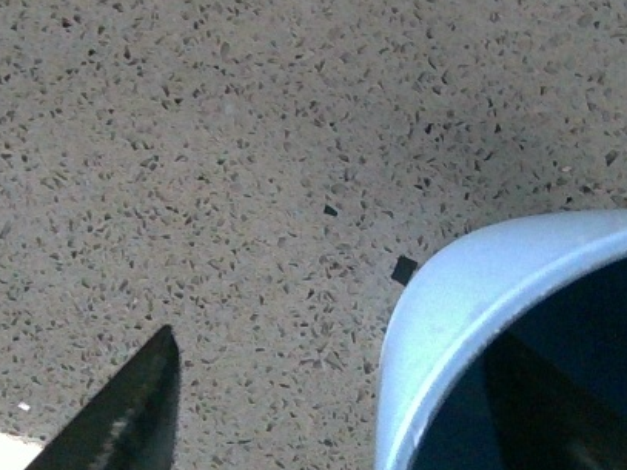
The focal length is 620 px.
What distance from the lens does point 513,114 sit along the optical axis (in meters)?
0.169

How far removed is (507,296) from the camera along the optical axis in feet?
0.219

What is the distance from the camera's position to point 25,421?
0.588ft

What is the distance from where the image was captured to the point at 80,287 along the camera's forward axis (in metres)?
0.176

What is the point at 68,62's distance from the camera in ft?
0.567

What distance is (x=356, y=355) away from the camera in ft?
0.573

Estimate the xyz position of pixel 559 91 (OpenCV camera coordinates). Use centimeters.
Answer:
(6.6, -3.8, 16.9)

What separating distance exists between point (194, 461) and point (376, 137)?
0.106 metres

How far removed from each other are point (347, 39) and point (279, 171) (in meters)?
0.041

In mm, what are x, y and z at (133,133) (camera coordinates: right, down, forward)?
(-52, -29, 173)

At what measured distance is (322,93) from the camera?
6.74 inches

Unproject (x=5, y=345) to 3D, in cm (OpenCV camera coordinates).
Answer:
(-9.2, 3.3, 17.8)

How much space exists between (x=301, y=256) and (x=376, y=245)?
0.021 metres

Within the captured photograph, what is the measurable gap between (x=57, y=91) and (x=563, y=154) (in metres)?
0.143

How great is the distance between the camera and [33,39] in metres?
0.173

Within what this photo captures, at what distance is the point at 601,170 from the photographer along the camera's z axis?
169mm

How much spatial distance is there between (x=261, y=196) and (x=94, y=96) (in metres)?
0.057

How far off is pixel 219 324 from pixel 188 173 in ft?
0.145
